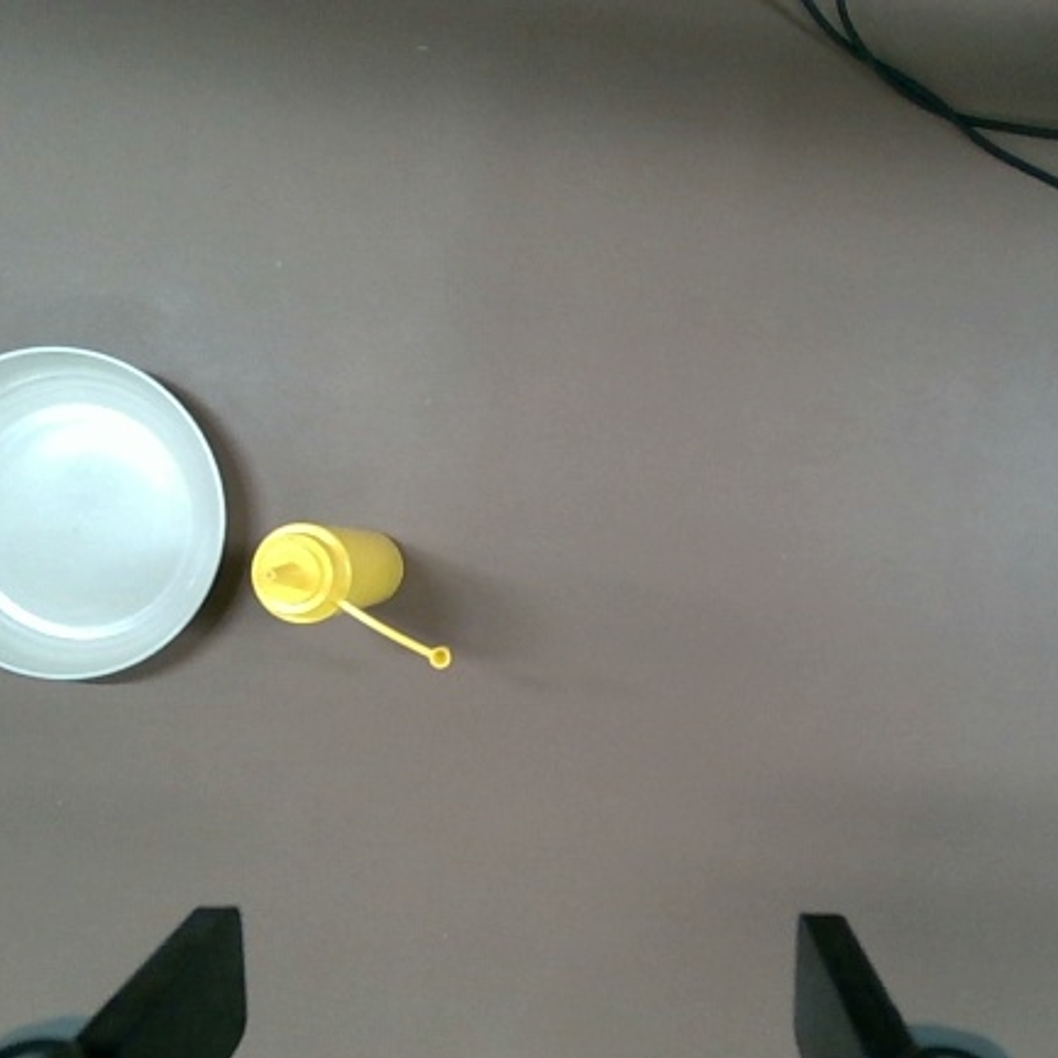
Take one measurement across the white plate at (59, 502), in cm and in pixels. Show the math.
Actual size ≈ 19.8 cm
Opposite edges: (58, 348), (58, 678)
Apparent size = 678 − 348 = 330 px
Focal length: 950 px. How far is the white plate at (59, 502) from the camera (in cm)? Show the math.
Distance = focal length × actual size / apparent size = 950 × 19.8 / 330 = 57.0 cm
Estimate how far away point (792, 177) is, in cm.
57.8
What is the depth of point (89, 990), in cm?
60.3
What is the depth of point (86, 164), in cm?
57.6
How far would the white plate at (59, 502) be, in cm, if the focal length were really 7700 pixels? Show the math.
Distance = focal length × actual size / apparent size = 7700 × 19.8 / 330 = 462.0 cm
